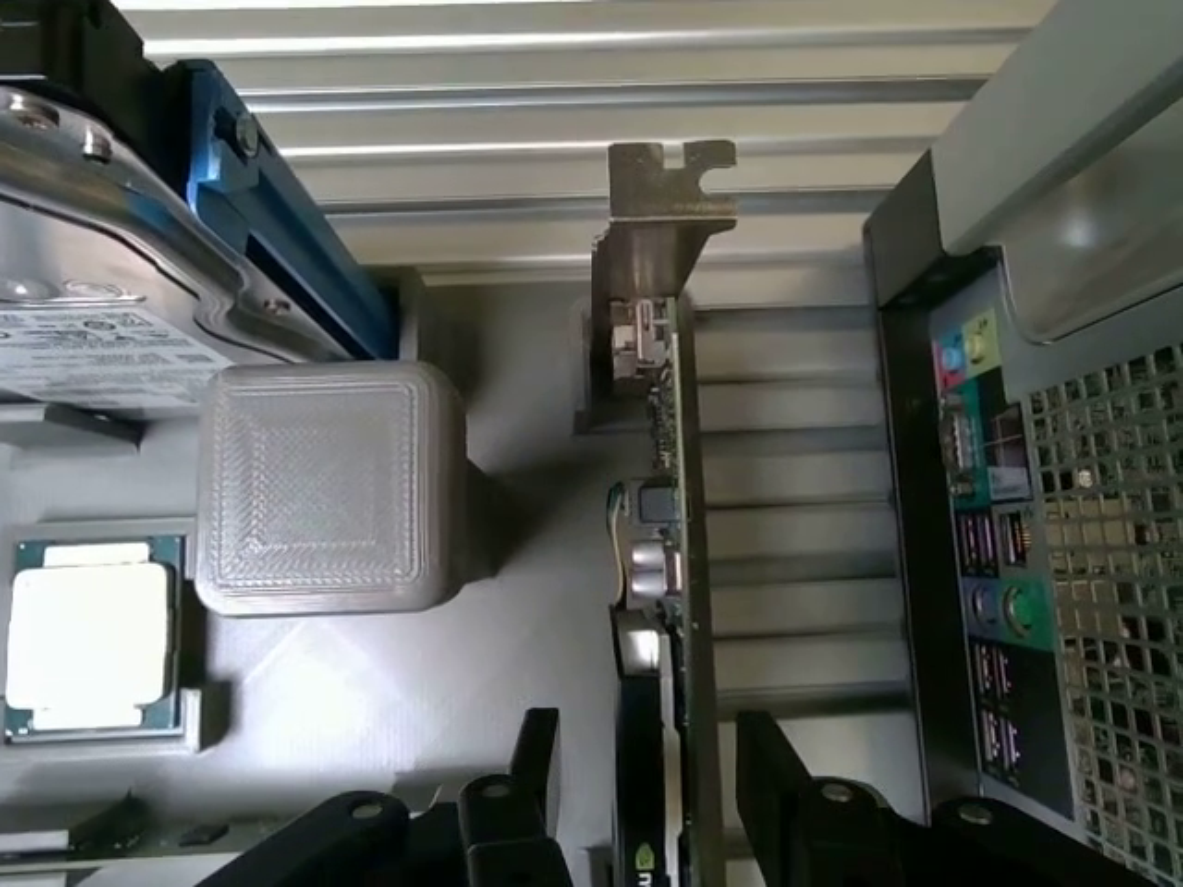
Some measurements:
If I drew a straight line from the gpu near (671, 557) to the CPU near (93, 638), how long would it be? Round it. about 16 centimetres
If I drew a straight line from the grey block near (324, 490) to the hard drive near (113, 279), how long would it be? Round it. about 7 centimetres
Quick check: the grey block wider than 7 centimetres? no
What's the range from the camera to the grey block? Round it. about 8 centimetres
